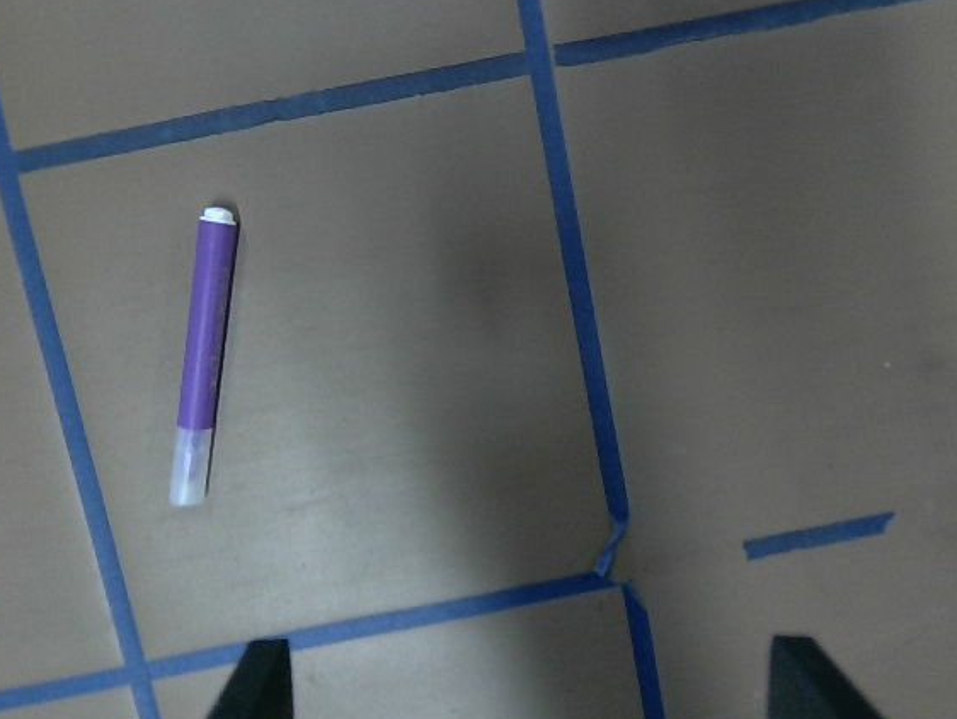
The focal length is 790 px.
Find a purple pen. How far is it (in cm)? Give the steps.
Position in the image: (217, 242)
Edges: (184, 504), (220, 208)
Size in pixels = sqrt((220 - 184)^2 + (504 - 208)^2) = 298 px
Actual size ≈ 13.7 cm
Distance = focal length * actual size / size in pixels = 790 * 13.7 / 298 = 36.3 cm
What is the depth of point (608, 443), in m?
0.370
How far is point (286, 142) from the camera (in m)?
0.349
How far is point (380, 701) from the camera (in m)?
0.383
